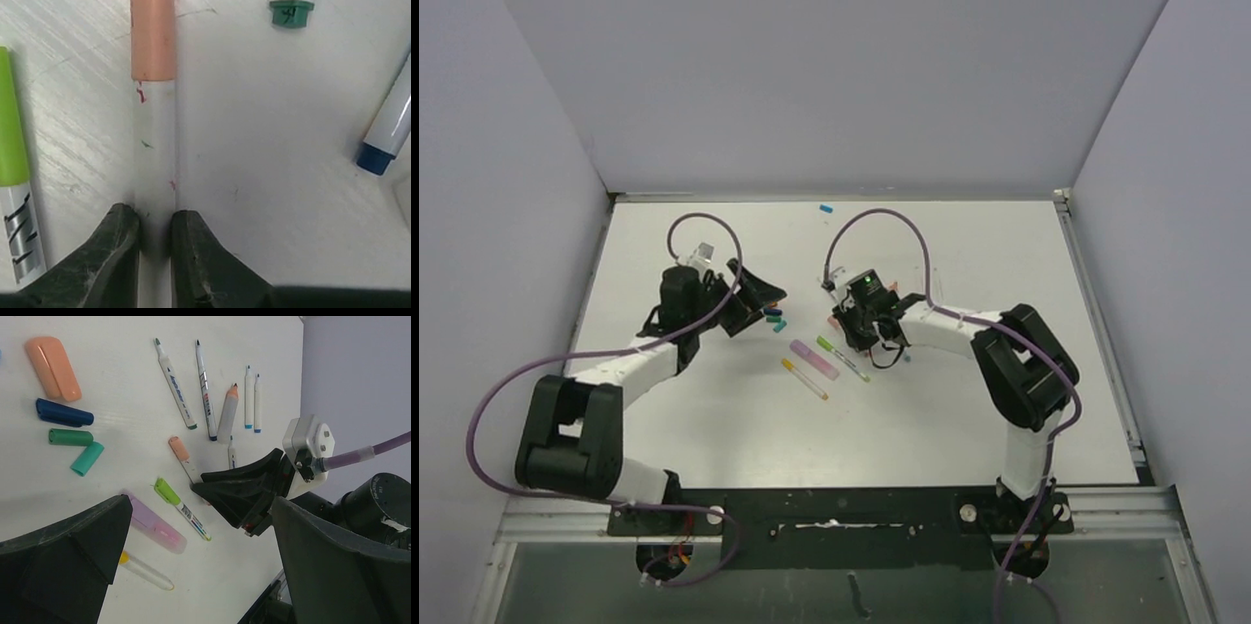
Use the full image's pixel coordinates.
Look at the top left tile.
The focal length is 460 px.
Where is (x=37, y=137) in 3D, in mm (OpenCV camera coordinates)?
(-54, -5, 143)

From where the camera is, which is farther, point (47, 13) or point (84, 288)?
point (47, 13)

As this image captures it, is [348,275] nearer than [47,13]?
No

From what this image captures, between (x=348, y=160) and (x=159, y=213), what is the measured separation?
2.51 inches

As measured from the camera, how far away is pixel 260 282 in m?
0.085

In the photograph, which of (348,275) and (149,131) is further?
(348,275)

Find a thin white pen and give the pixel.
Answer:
(155,147)

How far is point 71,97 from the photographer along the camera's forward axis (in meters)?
0.141

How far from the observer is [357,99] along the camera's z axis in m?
0.148

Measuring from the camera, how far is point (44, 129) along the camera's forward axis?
0.142m

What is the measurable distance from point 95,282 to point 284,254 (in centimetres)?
9.1

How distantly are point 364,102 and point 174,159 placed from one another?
63 millimetres

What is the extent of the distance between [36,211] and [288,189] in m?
0.084

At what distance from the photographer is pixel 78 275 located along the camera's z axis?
0.085 metres

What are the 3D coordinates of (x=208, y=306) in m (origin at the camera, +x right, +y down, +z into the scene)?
(0.000, 0.023, 0.068)

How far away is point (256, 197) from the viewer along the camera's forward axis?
0.153 m

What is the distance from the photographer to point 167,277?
0.143m

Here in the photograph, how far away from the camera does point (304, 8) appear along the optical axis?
13.2cm

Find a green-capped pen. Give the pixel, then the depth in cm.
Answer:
[6, 141], 13.3 cm
